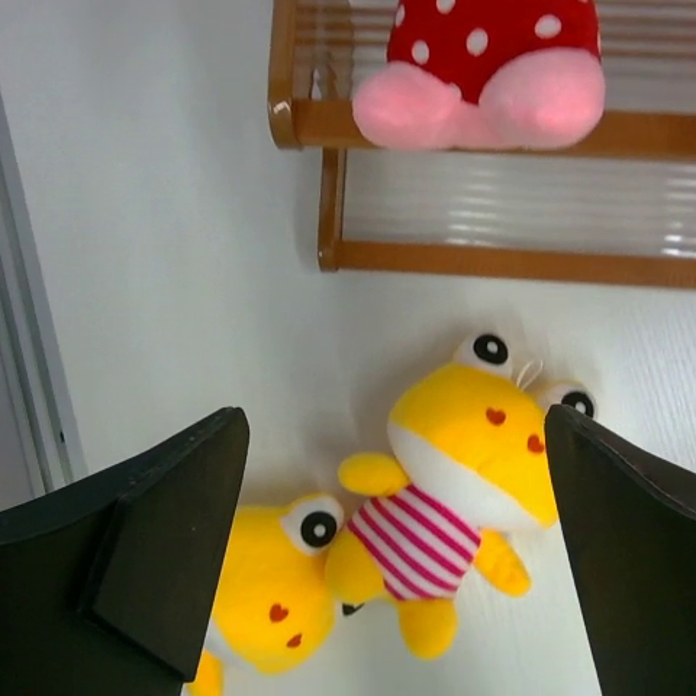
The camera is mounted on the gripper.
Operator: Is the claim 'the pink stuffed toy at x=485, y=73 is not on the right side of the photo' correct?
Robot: No.
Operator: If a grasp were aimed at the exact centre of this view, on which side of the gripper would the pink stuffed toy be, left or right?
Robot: Right.
